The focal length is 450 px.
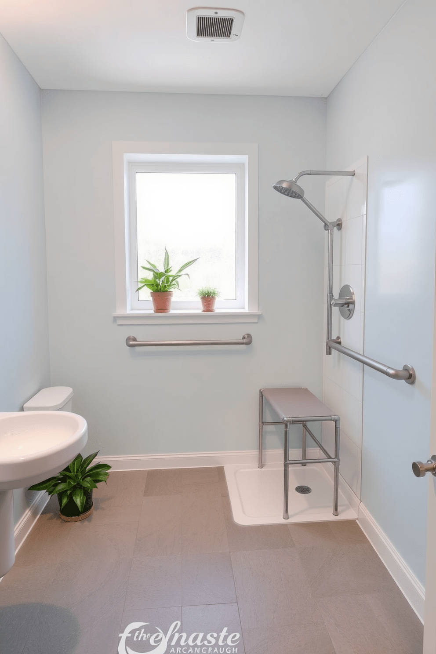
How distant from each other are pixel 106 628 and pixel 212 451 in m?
1.30

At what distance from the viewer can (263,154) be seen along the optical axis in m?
2.59

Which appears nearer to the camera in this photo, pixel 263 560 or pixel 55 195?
pixel 263 560

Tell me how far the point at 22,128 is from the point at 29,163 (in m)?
0.16

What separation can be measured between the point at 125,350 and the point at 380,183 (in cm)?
160

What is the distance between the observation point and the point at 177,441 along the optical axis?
272 cm

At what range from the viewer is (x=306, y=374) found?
9.02 ft

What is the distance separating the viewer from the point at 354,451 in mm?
2229

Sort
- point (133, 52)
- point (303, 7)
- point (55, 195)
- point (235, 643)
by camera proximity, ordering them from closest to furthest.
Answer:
point (235, 643), point (303, 7), point (133, 52), point (55, 195)

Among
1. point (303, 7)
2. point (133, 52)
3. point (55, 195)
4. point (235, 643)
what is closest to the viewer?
point (235, 643)

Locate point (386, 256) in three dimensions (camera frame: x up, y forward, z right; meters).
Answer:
(0.29, 1.84, 0.68)

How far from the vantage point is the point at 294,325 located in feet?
8.89

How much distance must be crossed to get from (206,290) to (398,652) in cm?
185

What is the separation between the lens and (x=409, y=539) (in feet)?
5.49

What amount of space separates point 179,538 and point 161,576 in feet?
0.85

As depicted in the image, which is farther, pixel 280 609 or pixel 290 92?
pixel 290 92

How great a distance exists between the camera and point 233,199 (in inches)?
110

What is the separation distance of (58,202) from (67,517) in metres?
1.64

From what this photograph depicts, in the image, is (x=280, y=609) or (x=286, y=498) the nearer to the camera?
(x=280, y=609)

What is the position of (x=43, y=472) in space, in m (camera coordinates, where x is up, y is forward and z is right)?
(-0.40, 1.24, -0.47)

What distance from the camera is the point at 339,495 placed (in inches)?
95.2

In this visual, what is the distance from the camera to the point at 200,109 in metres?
2.53

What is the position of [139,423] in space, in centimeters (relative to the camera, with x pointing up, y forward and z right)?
(-57, 269, -46)
